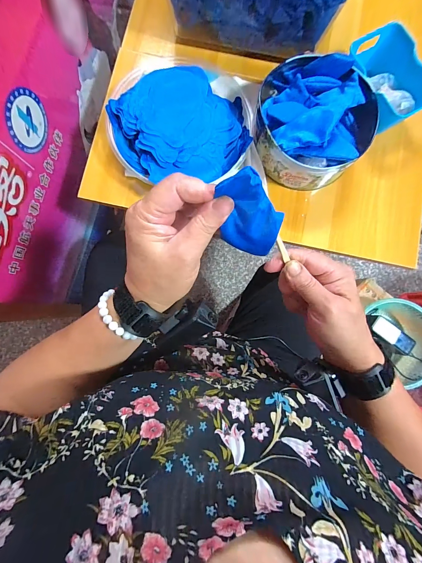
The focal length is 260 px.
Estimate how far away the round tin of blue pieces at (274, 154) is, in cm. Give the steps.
Edges: (315, 54), (315, 190)
Actual size ≈ 22.4 cm
Apparent size = 190 - 54 = 136 px
Depth = focal length · actual size / apparent size = 260 · 22.4 / 136 = 42.8 cm
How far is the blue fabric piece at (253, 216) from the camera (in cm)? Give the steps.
Edges: (248, 166), (249, 253)
Actual size ≈ 7.1 cm
Apparent size = √((249 - 248)² + (253 - 166)²) = 87 px
Depth = focal length · actual size / apparent size = 260 · 7.1 / 87 = 21.2 cm
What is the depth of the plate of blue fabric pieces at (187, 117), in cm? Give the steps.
Edges: (108, 122), (250, 122)
Actual size ≈ 23.6 cm
Apparent size = 250 - 108 = 142 px
Depth = focal length · actual size / apparent size = 260 · 23.6 / 142 = 43.2 cm
